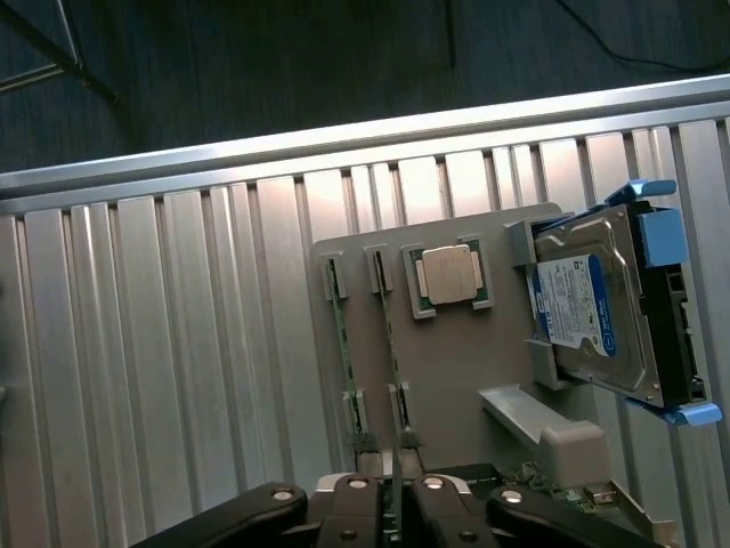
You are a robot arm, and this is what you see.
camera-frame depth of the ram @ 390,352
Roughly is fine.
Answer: ~36 centimetres
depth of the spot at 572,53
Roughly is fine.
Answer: ~126 centimetres
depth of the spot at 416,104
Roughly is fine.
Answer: ~124 centimetres
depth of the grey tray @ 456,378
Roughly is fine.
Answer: ~36 centimetres
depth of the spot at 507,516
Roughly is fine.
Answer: ~9 centimetres
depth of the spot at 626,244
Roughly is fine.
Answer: ~22 centimetres
